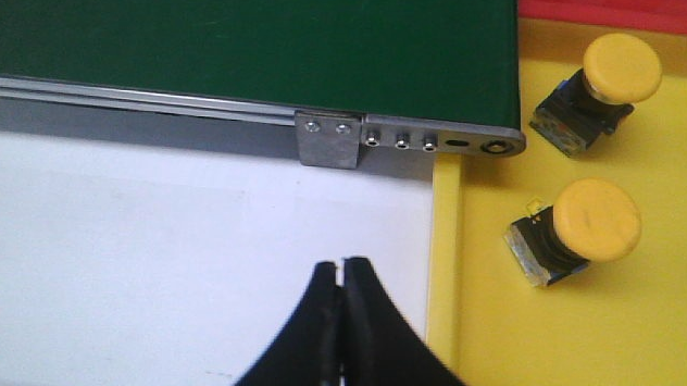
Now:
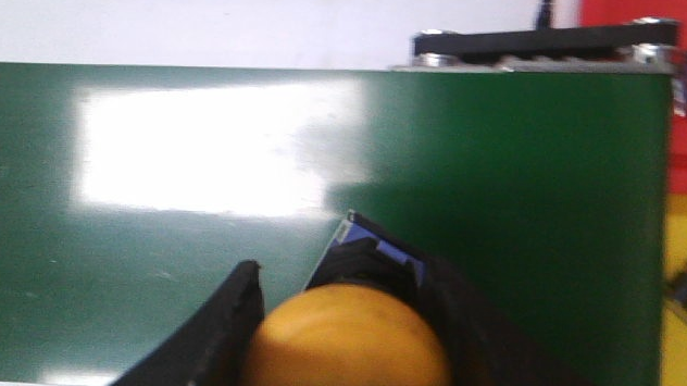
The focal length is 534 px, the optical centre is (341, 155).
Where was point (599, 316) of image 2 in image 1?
[454, 50]
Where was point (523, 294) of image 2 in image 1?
[392, 31]
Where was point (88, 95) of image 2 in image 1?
out of view
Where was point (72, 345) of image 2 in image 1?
out of view
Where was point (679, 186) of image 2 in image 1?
[533, 11]
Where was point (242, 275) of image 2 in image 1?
on the gripper
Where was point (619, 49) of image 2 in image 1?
out of view
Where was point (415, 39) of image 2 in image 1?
out of view
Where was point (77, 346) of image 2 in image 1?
out of view
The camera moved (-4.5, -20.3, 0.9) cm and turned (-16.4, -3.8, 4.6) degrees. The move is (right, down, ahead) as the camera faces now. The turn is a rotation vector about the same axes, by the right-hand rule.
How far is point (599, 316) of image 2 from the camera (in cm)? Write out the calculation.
Match in image 1: (454, 50)
Lens distortion: small
Without the rotation = (454, 50) rotated by (16.4, 3.8, -4.6) degrees = (490, -139)
Disparity in y = -139 − 316 = -455 px
Pixels from centre = -139 − 155 = -294 px
Depth = (focal length × move down − pixels from centre × move ahead) / disparity = (534 × (-20.3) − (-294) × 0.9) / (-455) = (-10840.2 − (-264.6)) / (-455) = -10575.6 / (-455) = 23.2 cm
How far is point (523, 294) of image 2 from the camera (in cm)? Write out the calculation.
Match in image 1: (392, 31)
Lens distortion: small
Without the rotation = (392, 31) rotated by (16.4, 3.8, -4.6) degrees = (418, -155)
Disparity in y = -155 − 294 = -449 px
Pixels from centre = -155 − 155 = -310 px
Depth = (focal length × move down − pixels from centre × move ahead) / disparity = (534 × (-20.3) − (-310) × 0.9) / (-449) = (-10840.2 − (-279)) / (-449) = -10561.2 / (-449) = 23.5 cm
